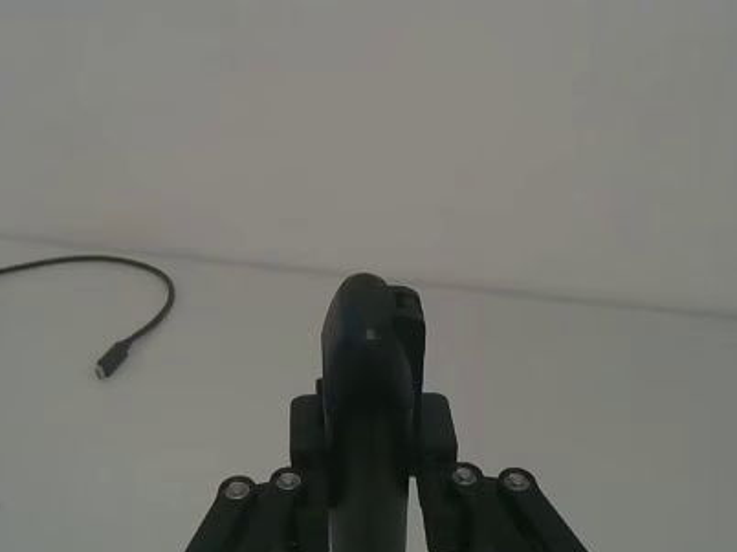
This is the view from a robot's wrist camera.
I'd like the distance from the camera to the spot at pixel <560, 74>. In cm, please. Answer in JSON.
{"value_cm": 53}
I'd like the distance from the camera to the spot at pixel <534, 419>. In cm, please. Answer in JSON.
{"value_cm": 48}
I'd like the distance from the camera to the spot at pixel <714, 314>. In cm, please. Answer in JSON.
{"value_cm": 60}
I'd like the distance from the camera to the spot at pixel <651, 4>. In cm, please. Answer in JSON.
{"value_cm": 50}
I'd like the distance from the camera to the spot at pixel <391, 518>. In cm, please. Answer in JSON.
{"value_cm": 16}
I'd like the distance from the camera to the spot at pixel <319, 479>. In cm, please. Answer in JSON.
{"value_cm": 16}
